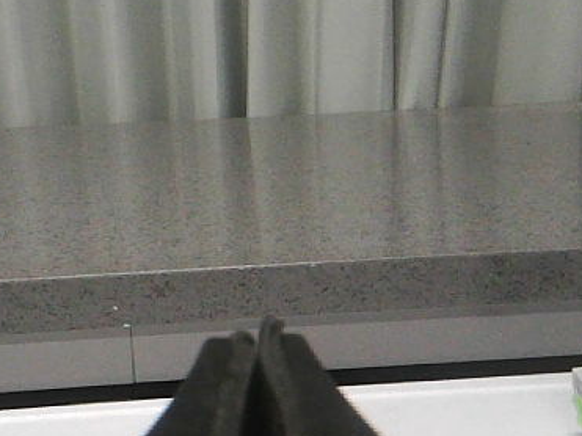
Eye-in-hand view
(1) Is the point at column 309, row 102 more remote from the camera than the point at column 535, row 209? Return a boolean.
Solution: true
(2) Is the point at column 463, row 80 more remote from the camera than the point at column 124, row 242? Return a boolean.
Solution: true
(3) Is the point at column 14, row 261 more remote from the camera than the point at column 115, row 27? Return a boolean.
Solution: false
(4) Say whether the point at column 71, row 309 is located less than 95 centimetres from the camera that shot this. Return a boolean.
Solution: true
(5) What is the Euclidean distance between the point at column 309, row 102 and the point at column 535, row 209? Write numbers in words.
Solution: fifty-eight centimetres
